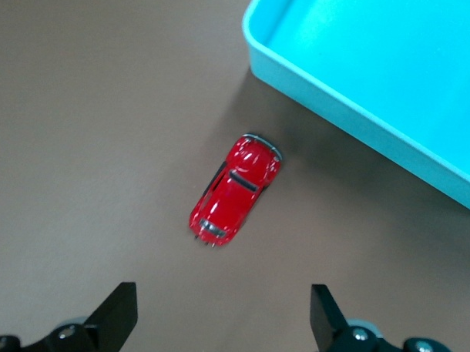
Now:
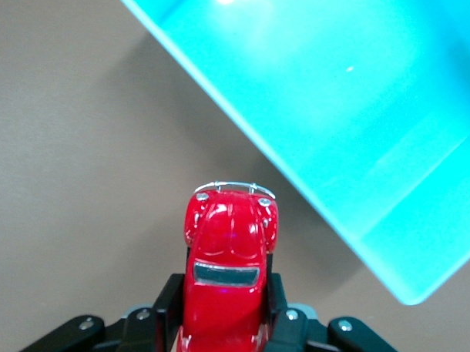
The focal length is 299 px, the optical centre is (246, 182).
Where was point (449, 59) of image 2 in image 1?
out of view
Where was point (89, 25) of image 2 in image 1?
[195, 89]
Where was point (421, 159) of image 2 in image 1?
out of view
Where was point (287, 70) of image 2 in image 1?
[372, 76]
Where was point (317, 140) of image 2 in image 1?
[419, 133]
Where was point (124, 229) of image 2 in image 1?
[256, 263]
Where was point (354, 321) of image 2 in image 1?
on the gripper
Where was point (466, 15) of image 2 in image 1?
out of view
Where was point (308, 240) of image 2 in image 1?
[437, 236]
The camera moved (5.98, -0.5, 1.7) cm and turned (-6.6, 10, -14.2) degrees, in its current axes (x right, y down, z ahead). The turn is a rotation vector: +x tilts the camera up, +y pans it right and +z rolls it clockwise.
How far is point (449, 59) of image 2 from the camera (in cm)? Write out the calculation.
Same point in image 1: out of view, so can't triangulate
Depth ≈ 30.8 cm
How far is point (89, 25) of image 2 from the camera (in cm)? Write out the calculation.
Same point in image 1: (195, 89)
Lens distortion: small
Corrected for the turn = (195, 89) rotated by (6.6, -10, 14.2) degrees = (167, 28)
Disparity in x = 167 − 89 = 78 px
Pixels from centre = 167 − 246 = -79 px
Depth = (focal length × move right − pixels from centre × move ahead) ÷ disparity = (299 × 5.98 − (-79) × 1.7) ÷ 78 = (1788.02 − (-134.3)) ÷ 78 = 1922.32 ÷ 78 = 24.6 cm
